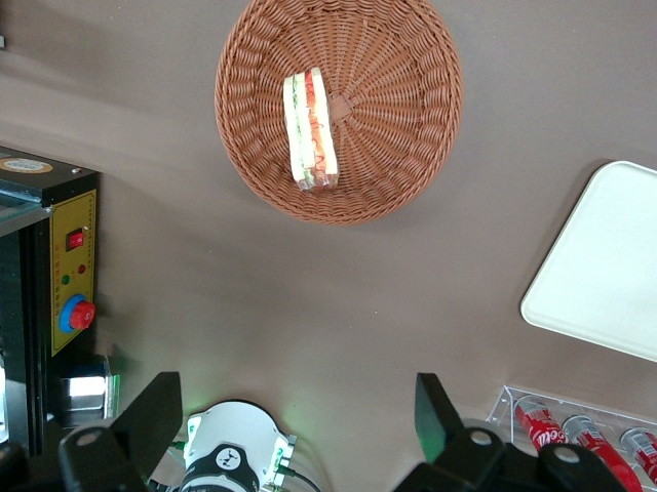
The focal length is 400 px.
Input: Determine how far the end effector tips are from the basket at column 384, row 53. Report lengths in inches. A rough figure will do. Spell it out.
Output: eighteen inches
